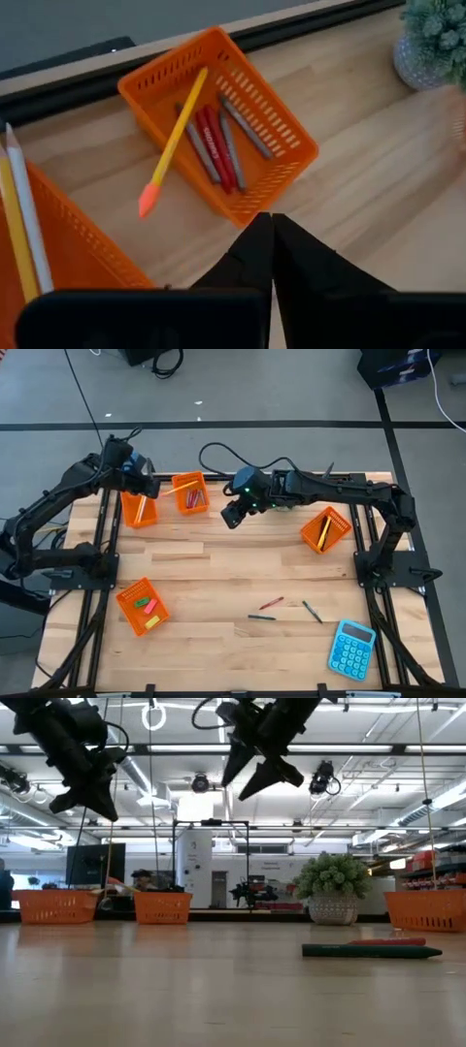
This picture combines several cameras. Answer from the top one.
For the fingers to point right at the potted plant seen at (460,39), the wrist-cam view says move up.
Measured sideways from the fingers, the position of the potted plant seen at (460,39) is 23.1 cm to the right.
To be in line with the whitish pencil seen at (31,218), the fingertips should slide 15.0 cm to the left.
From the end effector fingertips to the yellow pencil seen at (173,135) it is 17.6 cm.
